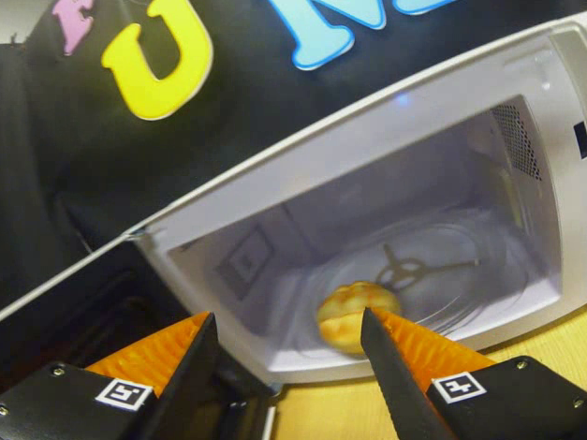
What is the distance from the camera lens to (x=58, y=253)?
26.75 inches

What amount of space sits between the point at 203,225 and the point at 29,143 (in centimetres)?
94.7

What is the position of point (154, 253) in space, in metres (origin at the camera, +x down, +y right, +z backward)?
(0.029, -0.098, -0.202)

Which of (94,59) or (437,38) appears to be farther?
(94,59)

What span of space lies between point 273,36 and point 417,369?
537 millimetres

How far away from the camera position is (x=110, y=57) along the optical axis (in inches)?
21.24

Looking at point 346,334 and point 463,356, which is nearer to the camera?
point 463,356

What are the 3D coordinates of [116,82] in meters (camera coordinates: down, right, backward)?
(-0.355, -0.411, -0.555)

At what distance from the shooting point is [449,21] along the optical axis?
0.323 metres

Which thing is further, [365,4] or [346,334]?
[365,4]

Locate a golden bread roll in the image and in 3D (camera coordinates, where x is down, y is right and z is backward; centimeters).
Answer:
(347,317), at (8.6, 4.1, -22.1)

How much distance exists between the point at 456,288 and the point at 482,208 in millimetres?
145

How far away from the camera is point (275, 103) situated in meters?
0.479

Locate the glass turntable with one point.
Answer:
(476, 268)

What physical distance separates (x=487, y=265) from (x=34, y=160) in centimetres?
109.2

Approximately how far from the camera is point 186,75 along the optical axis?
501 millimetres

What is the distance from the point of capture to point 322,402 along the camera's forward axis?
24.2cm

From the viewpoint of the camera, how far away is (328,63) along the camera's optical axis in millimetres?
421

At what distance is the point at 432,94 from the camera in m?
0.110
